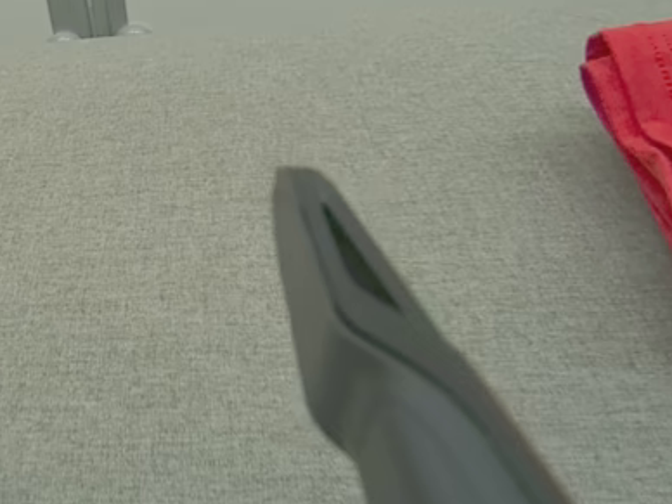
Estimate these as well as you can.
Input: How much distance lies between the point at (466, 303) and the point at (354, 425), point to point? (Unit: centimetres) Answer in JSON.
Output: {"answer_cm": 21.3}
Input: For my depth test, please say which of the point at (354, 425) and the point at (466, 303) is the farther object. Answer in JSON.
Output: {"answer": "point at (466, 303)"}
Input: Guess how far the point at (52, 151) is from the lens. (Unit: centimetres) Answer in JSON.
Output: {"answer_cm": 36.2}
